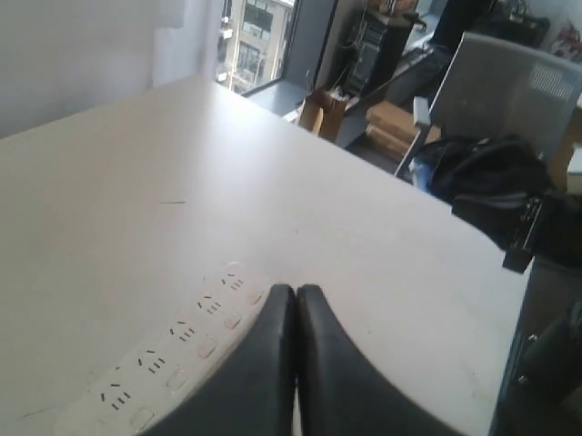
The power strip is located 34.0 cm from the end effector's fingertips.
